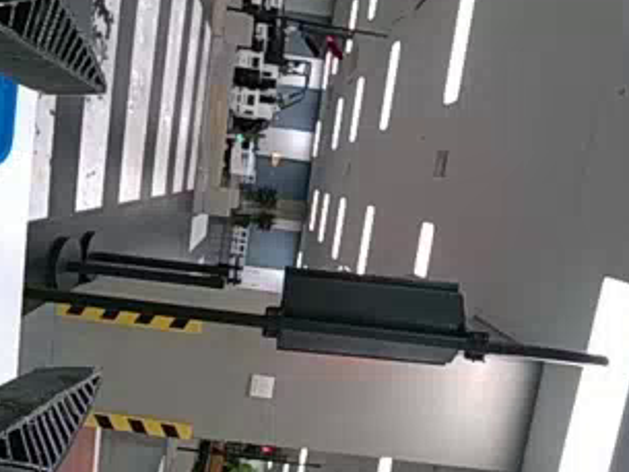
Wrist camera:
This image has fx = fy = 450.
The distance between the lens and pixel 269,318 is 5.4 feet.
The depth of pixel 196,151 is 20.1 feet.
In this image, the depth of pixel 611,106 is roughly 7.7 feet.
For pixel 450,336 versus pixel 46,349, closer to the camera is pixel 450,336.
In this image, the depth of pixel 396,425 is roughly 8.2 feet.
